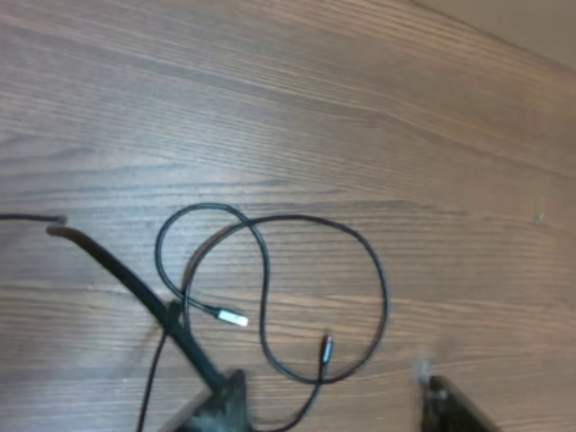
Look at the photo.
Prompt: Tell me if the point at (131, 79) is beyond 30 centimeters from the camera.
Response: yes

Prompt: So how far away from us is the point at (272, 150) in this picture? Reply in plain English.
Response: 50.2 centimeters.

Prompt: Quick one: depth of the point at (136, 390)? Reply in plain English.
Response: I'd say 43.6 centimeters.

Prompt: What distance separates the point at (426, 169) from the camera? Reply in plain English.
Response: I'd estimate 58.2 centimeters.

